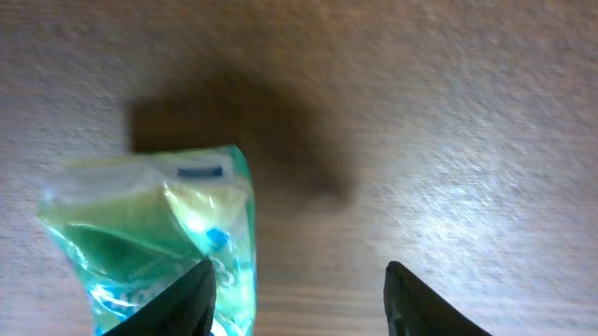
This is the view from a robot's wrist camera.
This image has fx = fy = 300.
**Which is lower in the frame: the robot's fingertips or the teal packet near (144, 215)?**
The robot's fingertips.

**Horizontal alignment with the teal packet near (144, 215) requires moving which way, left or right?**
Left.

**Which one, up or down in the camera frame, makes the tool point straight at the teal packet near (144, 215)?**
Up.

